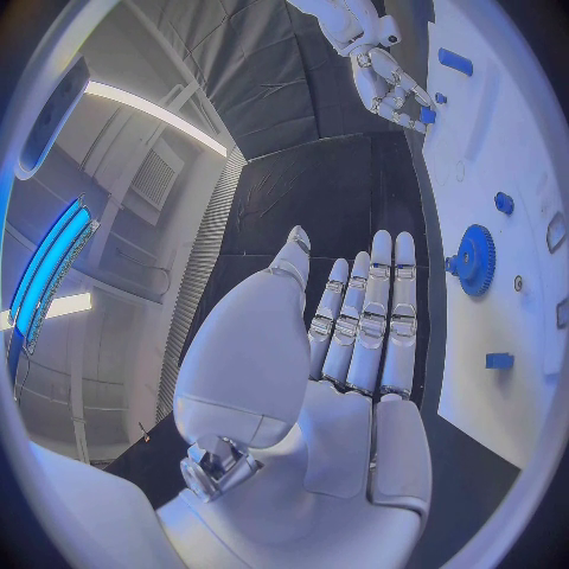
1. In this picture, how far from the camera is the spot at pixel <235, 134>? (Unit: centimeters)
about 111.2 cm
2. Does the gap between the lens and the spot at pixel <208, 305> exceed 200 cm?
no
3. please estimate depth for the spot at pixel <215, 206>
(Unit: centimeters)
about 140.6 cm
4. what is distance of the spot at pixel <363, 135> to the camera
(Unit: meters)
about 0.872 m
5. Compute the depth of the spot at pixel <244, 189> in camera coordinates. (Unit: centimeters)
about 118.6 cm
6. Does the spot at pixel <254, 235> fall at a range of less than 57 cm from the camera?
no
